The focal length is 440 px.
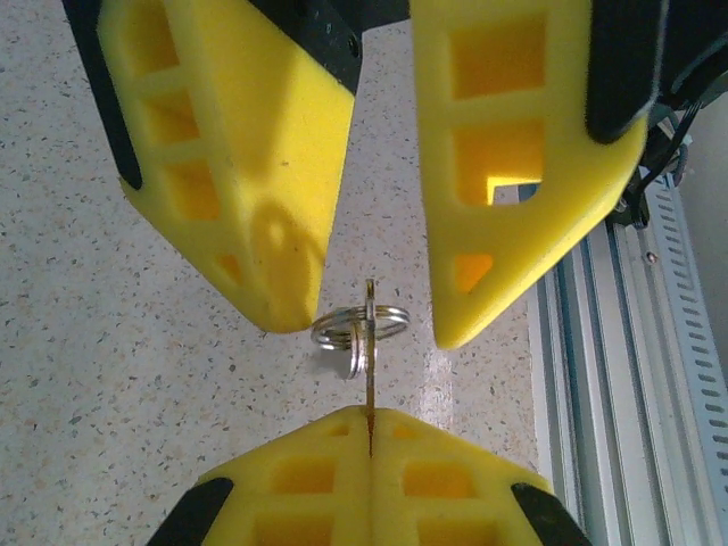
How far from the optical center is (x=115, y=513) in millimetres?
197

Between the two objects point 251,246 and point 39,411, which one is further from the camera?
point 39,411

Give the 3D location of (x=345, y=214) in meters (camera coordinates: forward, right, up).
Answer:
(0.295, -0.012, 0.039)

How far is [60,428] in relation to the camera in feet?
0.667

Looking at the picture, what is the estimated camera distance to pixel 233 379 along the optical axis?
0.234 m

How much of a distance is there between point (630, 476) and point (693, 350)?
4.91 inches

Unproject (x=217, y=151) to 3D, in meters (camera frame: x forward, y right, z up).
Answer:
(0.070, -0.023, 0.019)

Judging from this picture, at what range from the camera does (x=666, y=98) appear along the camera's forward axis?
326 mm

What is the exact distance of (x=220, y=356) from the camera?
0.237m

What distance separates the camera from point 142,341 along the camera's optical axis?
22.8cm

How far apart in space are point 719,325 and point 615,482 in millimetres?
183

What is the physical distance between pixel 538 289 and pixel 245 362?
8.25 inches

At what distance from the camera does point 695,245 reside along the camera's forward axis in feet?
1.296

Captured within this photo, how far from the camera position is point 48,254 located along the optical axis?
0.231m

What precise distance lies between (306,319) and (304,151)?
34 millimetres

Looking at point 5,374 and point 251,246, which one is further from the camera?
point 5,374

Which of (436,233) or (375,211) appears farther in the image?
(375,211)
